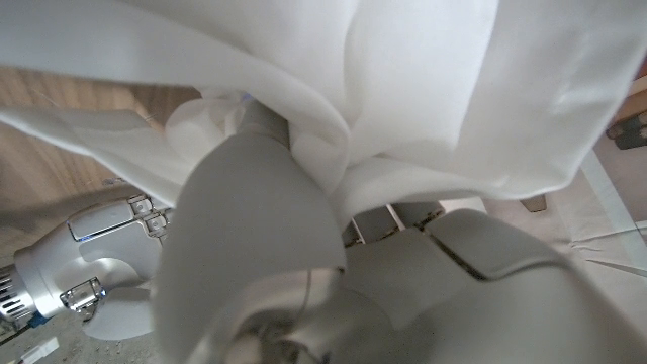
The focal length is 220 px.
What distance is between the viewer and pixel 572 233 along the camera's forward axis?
332 mm

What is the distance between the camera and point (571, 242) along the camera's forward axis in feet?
1.099
